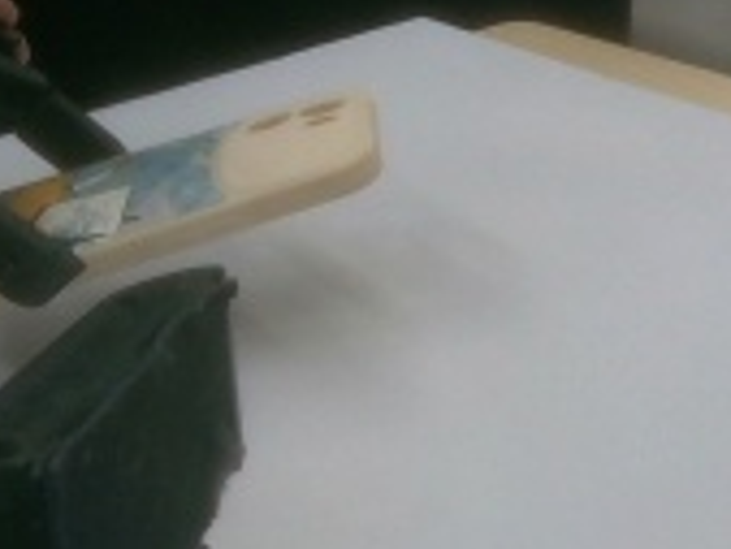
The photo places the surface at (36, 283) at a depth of 32.3 cm.
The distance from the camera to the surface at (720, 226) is 40.1 cm.
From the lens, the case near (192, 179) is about 35.0 cm away.
